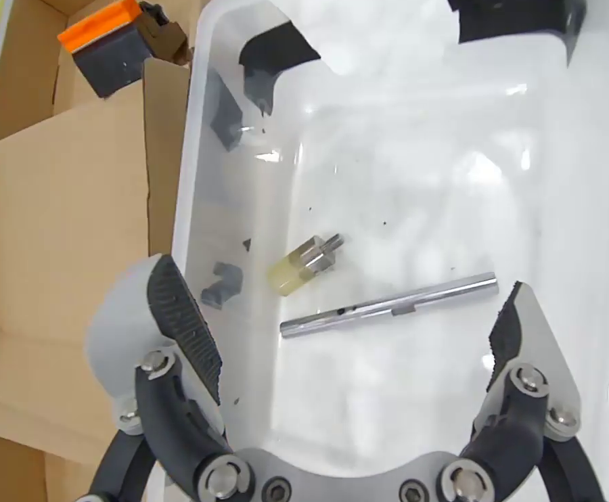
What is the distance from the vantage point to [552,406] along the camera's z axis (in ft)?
0.238

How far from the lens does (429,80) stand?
0.223m

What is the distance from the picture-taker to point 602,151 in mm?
171

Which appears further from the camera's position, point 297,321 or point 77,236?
point 77,236

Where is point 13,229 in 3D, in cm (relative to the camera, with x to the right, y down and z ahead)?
(-29.1, -2.1, 33.8)

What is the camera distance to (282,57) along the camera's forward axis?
21.3 centimetres

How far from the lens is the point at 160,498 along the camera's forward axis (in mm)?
169

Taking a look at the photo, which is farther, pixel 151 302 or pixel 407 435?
pixel 407 435

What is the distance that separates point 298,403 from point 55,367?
8.51 inches

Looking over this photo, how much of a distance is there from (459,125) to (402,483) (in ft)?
0.714

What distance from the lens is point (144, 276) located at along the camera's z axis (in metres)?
0.101

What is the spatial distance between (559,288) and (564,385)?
12.8cm

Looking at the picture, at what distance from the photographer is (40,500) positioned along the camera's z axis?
1.185ft

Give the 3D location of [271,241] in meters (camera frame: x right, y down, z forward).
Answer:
(-0.025, -0.007, 0.253)

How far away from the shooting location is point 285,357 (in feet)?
0.808

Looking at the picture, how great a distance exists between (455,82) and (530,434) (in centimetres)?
22.4

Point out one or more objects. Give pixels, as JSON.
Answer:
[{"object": "clear plastic tray", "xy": [191, 174]}]

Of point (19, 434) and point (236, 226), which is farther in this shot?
point (19, 434)
